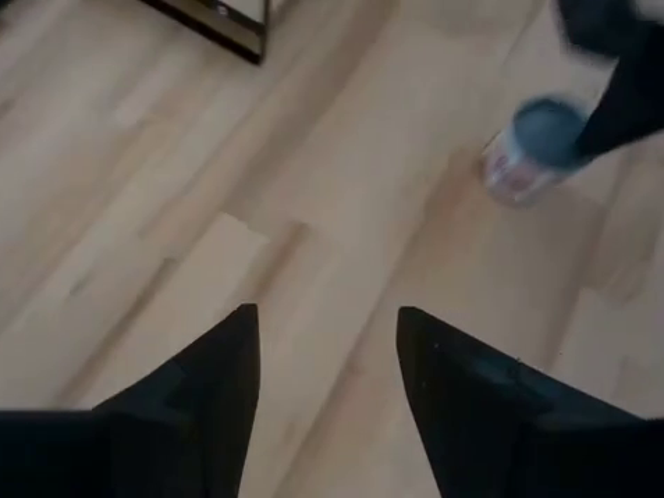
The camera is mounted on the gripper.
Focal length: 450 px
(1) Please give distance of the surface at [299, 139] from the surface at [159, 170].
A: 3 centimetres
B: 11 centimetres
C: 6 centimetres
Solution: B
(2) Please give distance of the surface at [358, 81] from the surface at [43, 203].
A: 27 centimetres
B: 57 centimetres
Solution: A
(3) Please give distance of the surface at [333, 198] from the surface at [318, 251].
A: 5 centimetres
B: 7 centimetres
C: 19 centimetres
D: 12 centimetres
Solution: A
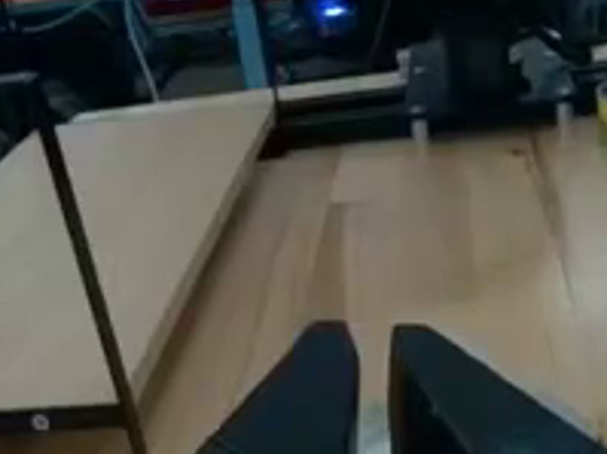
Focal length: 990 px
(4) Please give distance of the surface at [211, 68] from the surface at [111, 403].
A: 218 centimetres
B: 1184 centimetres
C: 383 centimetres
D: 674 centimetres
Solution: C
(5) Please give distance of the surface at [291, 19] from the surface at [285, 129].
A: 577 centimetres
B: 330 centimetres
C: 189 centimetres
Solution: B
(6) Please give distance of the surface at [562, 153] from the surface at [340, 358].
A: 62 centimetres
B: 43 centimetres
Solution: A
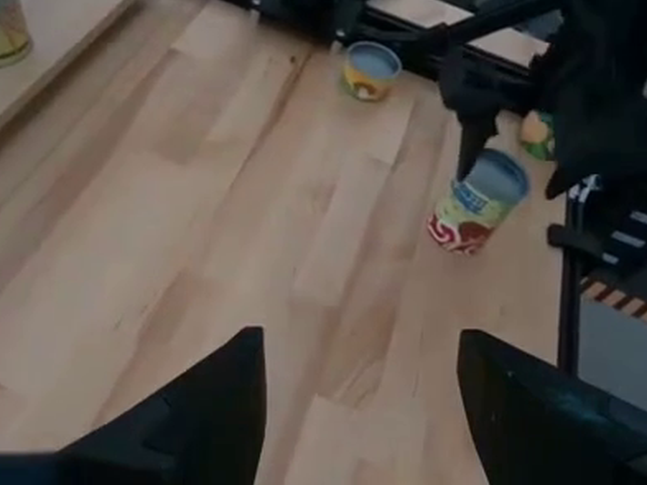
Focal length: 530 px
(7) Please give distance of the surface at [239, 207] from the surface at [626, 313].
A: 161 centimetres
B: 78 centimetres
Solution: A
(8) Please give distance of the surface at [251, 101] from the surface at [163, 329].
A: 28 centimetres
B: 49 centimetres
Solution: A
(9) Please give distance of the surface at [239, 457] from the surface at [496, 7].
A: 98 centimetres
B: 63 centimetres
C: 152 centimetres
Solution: B
